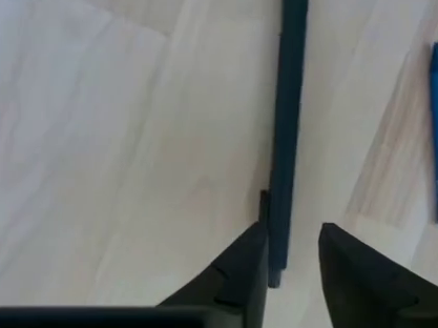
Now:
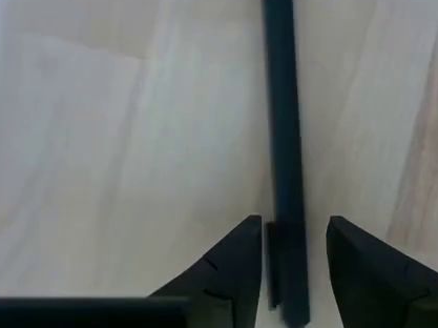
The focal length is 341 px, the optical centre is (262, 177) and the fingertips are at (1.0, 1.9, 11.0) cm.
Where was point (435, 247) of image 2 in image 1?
[378, 216]
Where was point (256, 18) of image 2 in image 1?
[272, 15]
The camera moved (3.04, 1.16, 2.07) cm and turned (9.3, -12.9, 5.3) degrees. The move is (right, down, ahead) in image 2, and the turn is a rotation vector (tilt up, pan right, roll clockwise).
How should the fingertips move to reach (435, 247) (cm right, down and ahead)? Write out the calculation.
Same point in image 1: (378, 216)
Lens distortion: small
Without the rotation = (378, 216) rotated by (-9.3, 12.9, -5.3) degrees = (485, 265)
Disparity in x = 485 − 435 = 50 px
Pixels from centre = 485 − 262 = 223 px
Depth = (focal length × move right − pixels from centre × move ahead) ÷ disparity = (341 × 3.04 − 223 × 2.07) ÷ 50 = (1036.64 − 461.61) ÷ 50 = 575.03 ÷ 50 = 11.5 cm
Right of the camera = (x − centre x) × depth ÷ focal length = (435 − 262) × 11.5 ÷ 341 = 5.8 cm
Down from the camera = (y − centre y) × depth ÷ focal length = (247 − 177) × 11.5 ÷ 341 = 2.4 cm
From the fingertips = (right, down, depth) − fingertips = (5.8, 2.4, 11.5) − (1.0, 1.9, 11.0) = (4.8, 0.5, 0.5) cm
Is that point where the fingertips would close? maybe
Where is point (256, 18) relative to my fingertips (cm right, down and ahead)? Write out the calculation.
Same point in image 1: (272, 15)
Lens distortion: small
Without the rotation = (272, 15) rotated by (-9.3, 12.9, -5.3) degrees = (335, 72)
Disparity in x = 335 − 256 = 79 px
Pixels from centre = 335 − 262 = 73 px
Depth = (focal length × move right − pixels from centre × move ahead) ÷ disparity = (341 × 3.04 − 73 × 2.07) ÷ 79 = (1036.64 − 151.11) ÷ 79 = 885.53 ÷ 79 = 11.2 cm
Right of the camera = (x − centre x) × depth ÷ focal length = (256 − 262) × 11.2 ÷ 341 = -0.2 cm
Down from the camera = (y − centre y) × depth ÷ focal length = (18 − 177) × 11.2 ÷ 341 = -5.2 cm
From the fingertips = (right, down, depth) − fingertips = (-0.2, -5.2, 11.2) − (1.0, 1.9, 11.0) = (-1.2, -7.1, 0.2) cm
Is that point where the fingertips would close? no
